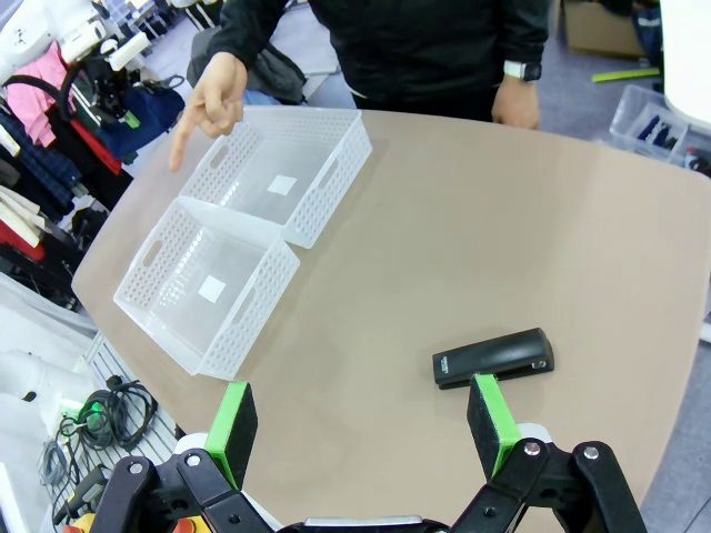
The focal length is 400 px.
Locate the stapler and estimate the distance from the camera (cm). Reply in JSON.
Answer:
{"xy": [494, 358], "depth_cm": 35.2}

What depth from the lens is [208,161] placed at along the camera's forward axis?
67.9 cm

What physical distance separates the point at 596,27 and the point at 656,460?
2.107 meters

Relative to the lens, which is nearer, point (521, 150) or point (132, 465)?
point (132, 465)

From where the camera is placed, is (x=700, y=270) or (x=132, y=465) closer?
(x=132, y=465)

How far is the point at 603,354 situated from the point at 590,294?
67 millimetres

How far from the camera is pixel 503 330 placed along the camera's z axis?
1.320 ft

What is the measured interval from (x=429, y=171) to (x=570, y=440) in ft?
1.268

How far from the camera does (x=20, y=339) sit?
53.13 inches

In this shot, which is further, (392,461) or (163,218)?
(163,218)

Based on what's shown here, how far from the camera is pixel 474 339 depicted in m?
0.412

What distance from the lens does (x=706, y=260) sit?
32.6 cm

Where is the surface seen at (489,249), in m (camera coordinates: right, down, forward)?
(0.154, -0.029, 0.451)

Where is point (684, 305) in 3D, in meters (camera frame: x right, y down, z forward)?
(0.344, 0.033, 0.321)

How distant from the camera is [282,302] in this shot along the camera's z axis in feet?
1.784

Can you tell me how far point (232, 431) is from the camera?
0.106 meters

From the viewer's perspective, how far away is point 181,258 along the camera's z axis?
0.683 m

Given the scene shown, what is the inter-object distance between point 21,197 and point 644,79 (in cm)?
308.5
